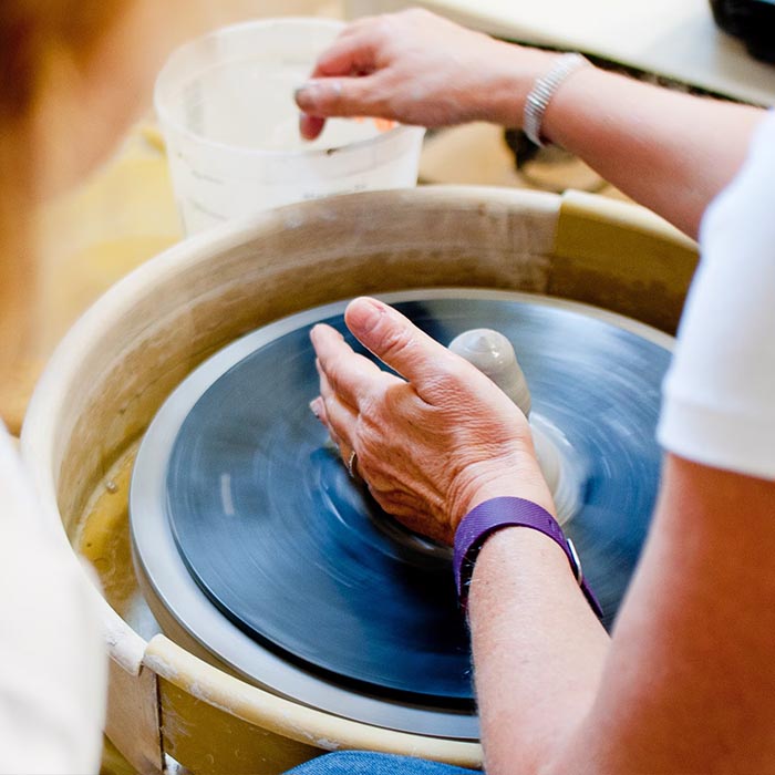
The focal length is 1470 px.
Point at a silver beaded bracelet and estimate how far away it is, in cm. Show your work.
Pixel: (547, 93)
Endpoints: (525, 133), (571, 53)
Apparent size = sqrt((571 - 525)**2 + (133 - 53)**2) = 92 px
Physical size ~ 5.8 cm
Depth = focal length * physical size / apparent size = 1470 * 5.8 / 92 = 92.7 cm
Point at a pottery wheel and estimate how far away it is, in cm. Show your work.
Pixel: (339, 546)
Endpoints: (157, 590), (658, 400)
Apparent size = sqrt((658 - 157)**2 + (590 - 400)**2) = 536 px
Physical size ~ 31.3 cm
Depth = focal length * physical size / apparent size = 1470 * 31.3 / 536 = 85.8 cm
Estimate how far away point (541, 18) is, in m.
1.22
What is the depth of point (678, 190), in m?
0.87
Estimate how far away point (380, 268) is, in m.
1.06
